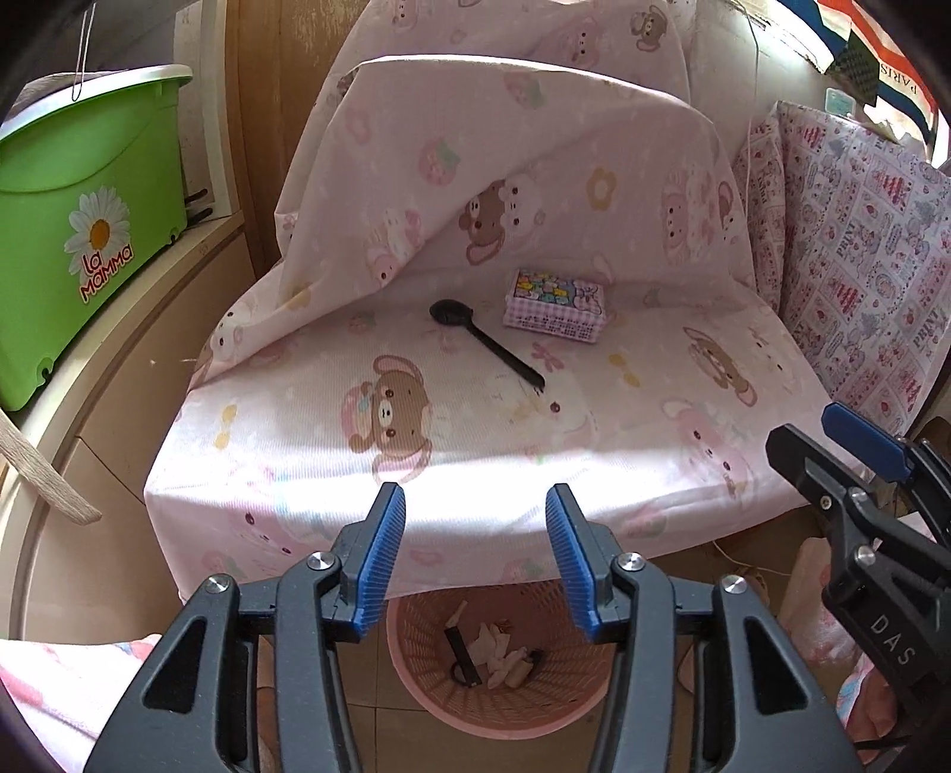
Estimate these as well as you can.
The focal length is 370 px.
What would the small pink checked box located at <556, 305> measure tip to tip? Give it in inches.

roughly 2.9 in

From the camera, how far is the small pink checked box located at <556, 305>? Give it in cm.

roughly 24.6 cm

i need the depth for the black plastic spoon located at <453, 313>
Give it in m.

roughly 0.272 m

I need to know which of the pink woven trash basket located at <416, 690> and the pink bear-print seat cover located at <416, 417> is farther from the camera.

the pink woven trash basket

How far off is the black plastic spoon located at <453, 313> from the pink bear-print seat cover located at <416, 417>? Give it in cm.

roughly 10.2 cm

